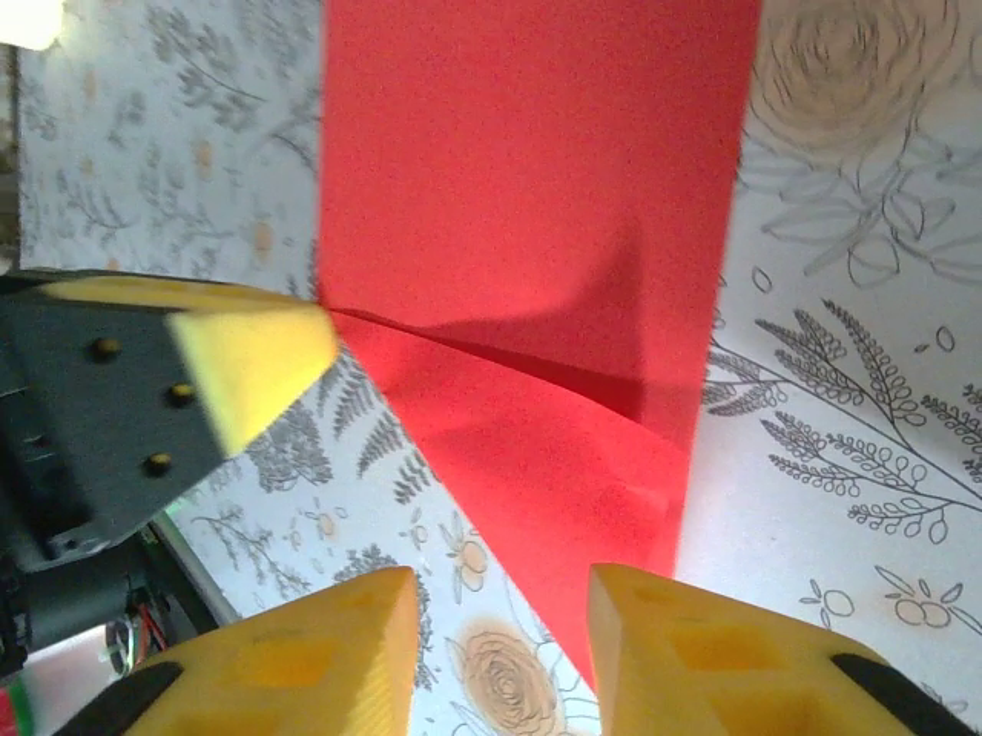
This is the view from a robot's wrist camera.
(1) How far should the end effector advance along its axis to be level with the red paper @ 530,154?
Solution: 9.1 centimeters
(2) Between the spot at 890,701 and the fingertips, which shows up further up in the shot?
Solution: the fingertips
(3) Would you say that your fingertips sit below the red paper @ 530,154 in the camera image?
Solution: yes
